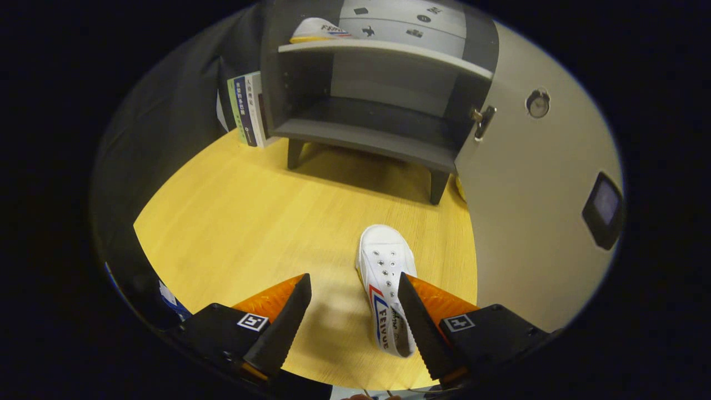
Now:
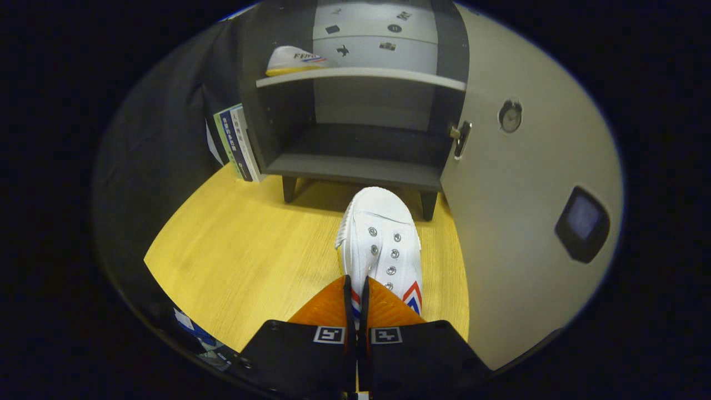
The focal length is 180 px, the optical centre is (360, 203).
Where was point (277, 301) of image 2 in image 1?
[265, 274]
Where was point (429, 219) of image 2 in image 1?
[435, 203]
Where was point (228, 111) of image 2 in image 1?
[242, 77]
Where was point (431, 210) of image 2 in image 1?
[439, 195]
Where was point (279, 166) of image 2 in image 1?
[288, 129]
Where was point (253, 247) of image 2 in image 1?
[247, 214]
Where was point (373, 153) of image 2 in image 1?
[387, 127]
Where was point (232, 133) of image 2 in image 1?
[243, 97]
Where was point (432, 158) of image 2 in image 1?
[446, 141]
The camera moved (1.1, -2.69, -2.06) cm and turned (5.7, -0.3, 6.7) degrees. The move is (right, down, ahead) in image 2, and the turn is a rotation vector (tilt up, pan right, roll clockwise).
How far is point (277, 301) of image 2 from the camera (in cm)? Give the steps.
Match in image 1: (265, 274)
Lens distortion: too large to triangulate
Depth by eye ≈ 23.5 cm
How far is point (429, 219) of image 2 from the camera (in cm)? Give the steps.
Match in image 1: (435, 203)
Lens distortion: small
Corrected for the turn = (435, 203) rotated by (-5.7, 0.3, -6.7) degrees = (437, 212)
Shift in x = 437 - 429 = 8 px, too small to triangulate
Depth by eye ≈ 39.2 cm
